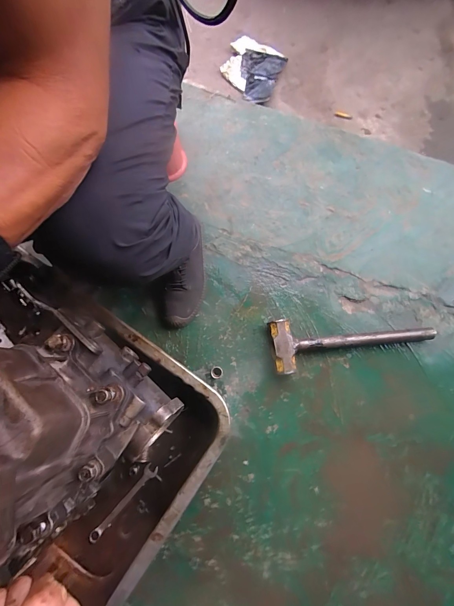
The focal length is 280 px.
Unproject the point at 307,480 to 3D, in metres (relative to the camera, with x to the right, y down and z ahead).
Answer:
(0.163, 0.357, 0.561)

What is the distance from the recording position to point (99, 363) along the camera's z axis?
1.117 ft

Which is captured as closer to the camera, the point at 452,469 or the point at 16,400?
the point at 16,400

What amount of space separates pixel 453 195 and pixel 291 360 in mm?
563

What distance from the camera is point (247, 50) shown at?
87.4cm

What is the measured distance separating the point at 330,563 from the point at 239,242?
0.662 meters

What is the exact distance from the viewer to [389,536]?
54.2 centimetres

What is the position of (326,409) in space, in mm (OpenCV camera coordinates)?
(211, 227, 594)

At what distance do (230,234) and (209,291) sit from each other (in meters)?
0.147

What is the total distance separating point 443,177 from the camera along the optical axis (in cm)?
69.9

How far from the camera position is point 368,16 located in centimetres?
106.1

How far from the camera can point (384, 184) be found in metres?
0.710

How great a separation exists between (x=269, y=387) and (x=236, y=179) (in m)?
0.505

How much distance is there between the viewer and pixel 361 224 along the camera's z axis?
66.1cm

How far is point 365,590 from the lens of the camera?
0.524 m

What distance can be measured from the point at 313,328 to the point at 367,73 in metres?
1.056

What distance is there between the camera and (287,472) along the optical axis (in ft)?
1.859

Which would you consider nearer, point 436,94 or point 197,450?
point 197,450

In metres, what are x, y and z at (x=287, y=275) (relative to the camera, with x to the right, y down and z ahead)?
(0.142, -0.065, 0.651)

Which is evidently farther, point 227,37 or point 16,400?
point 227,37

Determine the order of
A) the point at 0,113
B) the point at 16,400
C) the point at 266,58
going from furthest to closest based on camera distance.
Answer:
1. the point at 266,58
2. the point at 16,400
3. the point at 0,113

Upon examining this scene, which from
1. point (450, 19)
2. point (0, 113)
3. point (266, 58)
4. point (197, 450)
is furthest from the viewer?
point (450, 19)

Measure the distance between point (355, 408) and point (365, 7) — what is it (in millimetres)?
1443
